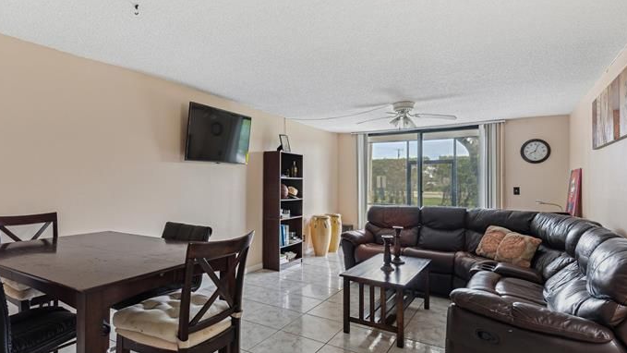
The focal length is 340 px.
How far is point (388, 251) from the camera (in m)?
3.262
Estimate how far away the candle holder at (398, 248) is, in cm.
335.7
